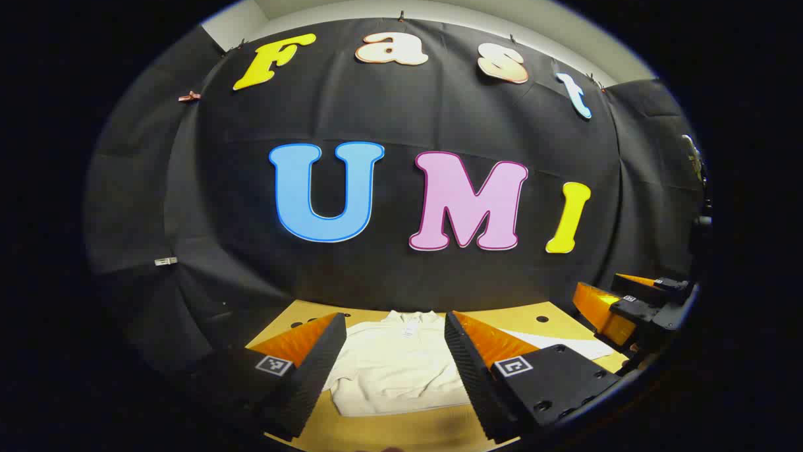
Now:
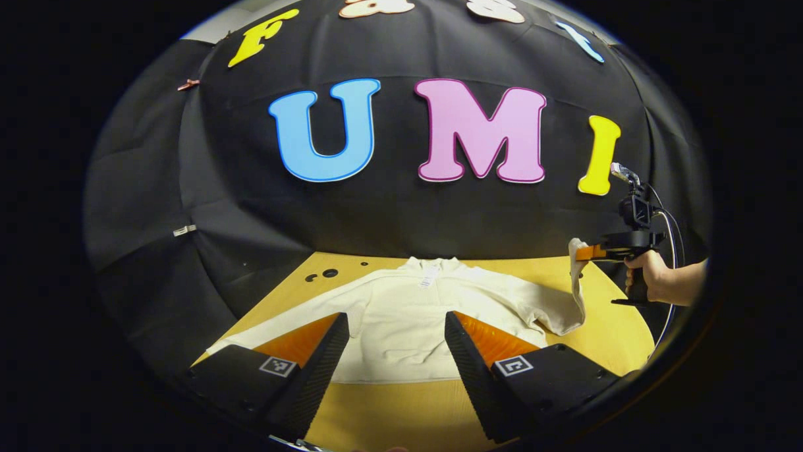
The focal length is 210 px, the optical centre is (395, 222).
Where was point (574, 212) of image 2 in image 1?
[540, 269]
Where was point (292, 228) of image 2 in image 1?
[277, 276]
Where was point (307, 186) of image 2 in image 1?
[299, 242]
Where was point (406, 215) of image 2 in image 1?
[391, 274]
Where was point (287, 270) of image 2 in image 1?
[269, 315]
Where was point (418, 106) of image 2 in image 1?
[416, 178]
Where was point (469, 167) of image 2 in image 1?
[453, 238]
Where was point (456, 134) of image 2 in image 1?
[446, 208]
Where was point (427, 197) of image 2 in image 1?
[413, 263]
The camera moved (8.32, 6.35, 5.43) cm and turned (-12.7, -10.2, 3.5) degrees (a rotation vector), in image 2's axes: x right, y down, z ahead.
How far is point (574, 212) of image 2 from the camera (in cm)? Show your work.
Match in image 1: (540, 269)
Lens distortion: too large to triangulate
Depth ~ 50.1 cm
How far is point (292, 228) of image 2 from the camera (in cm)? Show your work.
Match in image 1: (277, 276)
Lens distortion: too large to triangulate
Depth ~ 71.4 cm
